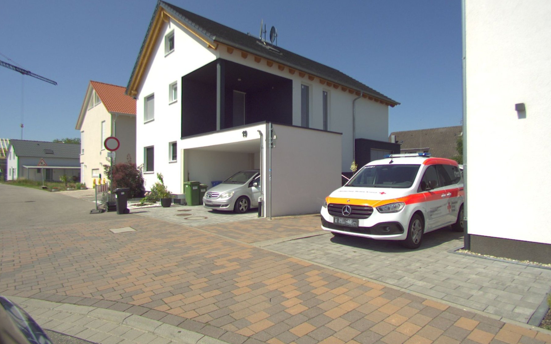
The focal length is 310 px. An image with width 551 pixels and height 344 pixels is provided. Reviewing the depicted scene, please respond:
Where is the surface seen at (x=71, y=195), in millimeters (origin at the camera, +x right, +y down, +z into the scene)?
(-15354, 1697, 22672)

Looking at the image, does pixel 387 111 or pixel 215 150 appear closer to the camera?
pixel 215 150

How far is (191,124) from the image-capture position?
48.0 ft

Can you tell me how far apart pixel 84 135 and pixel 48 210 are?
17.2 meters

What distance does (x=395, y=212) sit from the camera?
5411mm

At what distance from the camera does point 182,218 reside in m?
9.95

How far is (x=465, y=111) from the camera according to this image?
5667mm

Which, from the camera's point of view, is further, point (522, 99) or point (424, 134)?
point (424, 134)

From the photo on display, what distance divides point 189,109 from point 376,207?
37.6 feet

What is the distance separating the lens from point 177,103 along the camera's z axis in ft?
47.6

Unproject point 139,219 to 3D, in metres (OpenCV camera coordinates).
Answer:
(-4.41, 1.50, 9.83)

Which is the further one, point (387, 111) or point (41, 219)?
point (387, 111)

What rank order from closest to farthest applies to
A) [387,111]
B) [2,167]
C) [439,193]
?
[439,193]
[387,111]
[2,167]

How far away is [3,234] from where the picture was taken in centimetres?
729

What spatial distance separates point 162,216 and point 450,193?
28.2 ft

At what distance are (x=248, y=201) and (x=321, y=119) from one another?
24.0 feet

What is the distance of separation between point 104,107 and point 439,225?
24.5 metres

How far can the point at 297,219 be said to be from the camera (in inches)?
386

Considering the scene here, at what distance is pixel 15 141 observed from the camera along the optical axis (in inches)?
2188

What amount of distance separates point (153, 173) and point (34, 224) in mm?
7434

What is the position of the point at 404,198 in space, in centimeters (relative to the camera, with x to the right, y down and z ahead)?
(229, 46, 553)

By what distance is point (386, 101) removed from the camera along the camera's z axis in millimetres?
20469

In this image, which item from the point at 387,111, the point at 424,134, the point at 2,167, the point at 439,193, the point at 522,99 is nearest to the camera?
the point at 522,99
